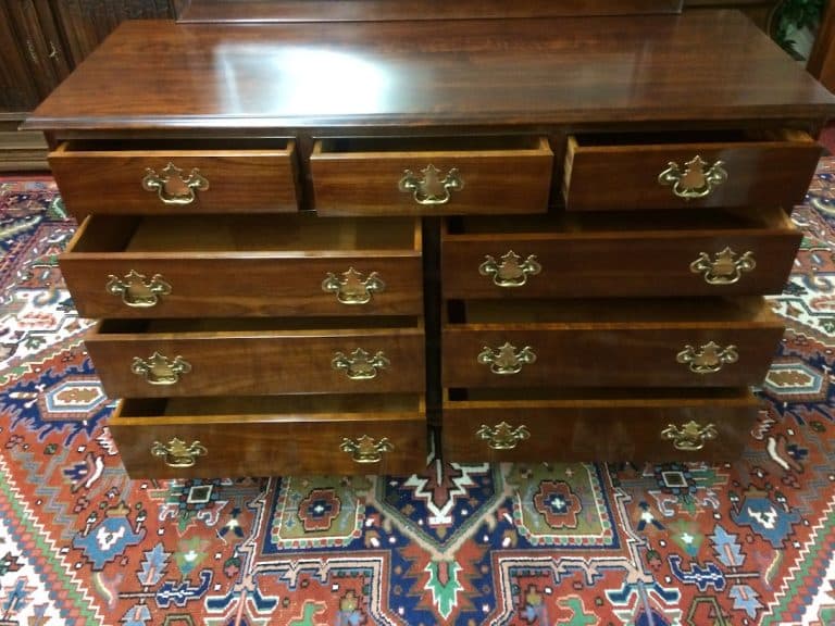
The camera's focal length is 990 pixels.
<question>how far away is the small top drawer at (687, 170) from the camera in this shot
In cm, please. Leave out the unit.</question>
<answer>188</answer>
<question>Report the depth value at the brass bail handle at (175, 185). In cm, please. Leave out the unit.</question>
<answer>191</answer>
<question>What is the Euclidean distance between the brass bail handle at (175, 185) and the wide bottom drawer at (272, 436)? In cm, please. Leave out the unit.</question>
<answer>61</answer>
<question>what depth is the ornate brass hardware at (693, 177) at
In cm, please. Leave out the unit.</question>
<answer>189</answer>
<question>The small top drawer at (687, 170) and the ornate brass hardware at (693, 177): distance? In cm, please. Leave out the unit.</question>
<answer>2</answer>
